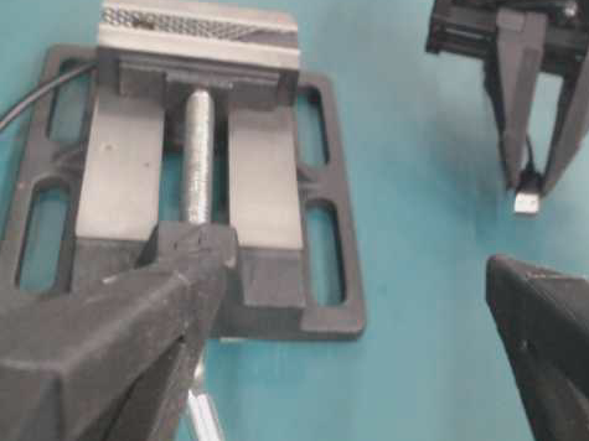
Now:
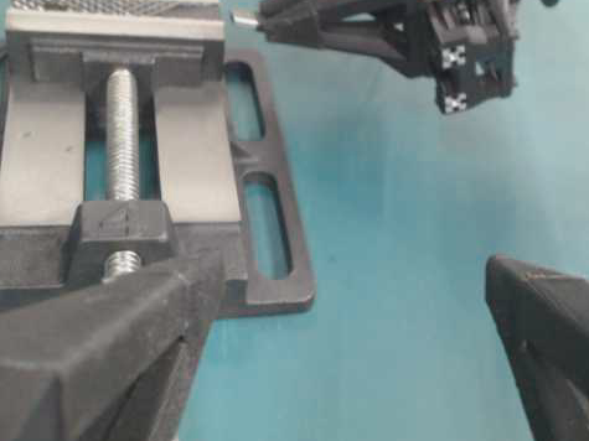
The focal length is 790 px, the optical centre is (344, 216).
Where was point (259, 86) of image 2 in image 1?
[327, 111]
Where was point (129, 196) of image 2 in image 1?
[202, 218]
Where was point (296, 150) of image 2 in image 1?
[358, 178]
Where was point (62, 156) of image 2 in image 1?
[140, 171]
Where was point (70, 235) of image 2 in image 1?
[143, 251]
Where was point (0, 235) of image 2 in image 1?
[79, 245]
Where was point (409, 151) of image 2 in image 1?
[467, 188]
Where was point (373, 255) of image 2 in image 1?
[425, 290]
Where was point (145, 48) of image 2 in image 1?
[225, 72]
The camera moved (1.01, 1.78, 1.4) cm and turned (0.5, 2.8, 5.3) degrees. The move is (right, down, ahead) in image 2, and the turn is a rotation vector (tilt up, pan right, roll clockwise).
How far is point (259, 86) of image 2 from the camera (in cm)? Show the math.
Match in image 1: (327, 111)
Lens distortion: small
Corrected for the turn = (327, 111) rotated by (-0.5, -2.8, -5.3) degrees = (279, 122)
Shift in y = 122 - 86 = 36 px
Pixels from centre = 122 - 216 = -94 px
Depth = (focal length × move down - pixels from centre × move ahead) / shift = (790 × 1.78 - (-94) × 1.4) / 36 = (1406.2 - (-131.6)) / 36 = 1537.8 / 36 = 42.7 cm
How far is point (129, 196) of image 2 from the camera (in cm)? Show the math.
Match in image 1: (202, 218)
Lens distortion: small
Corrected for the turn = (202, 218) rotated by (-0.5, -2.8, -5.3) degrees = (163, 240)
Shift in y = 240 - 196 = 44 px
Pixels from centre = 240 - 216 = 24 px
Depth = (focal length × move down - pixels from centre × move ahead) / shift = (790 × 1.78 - 24 × 1.4) / 44 = (1406.2 - 33.6) / 44 = 1372.6 / 44 = 31.2 cm
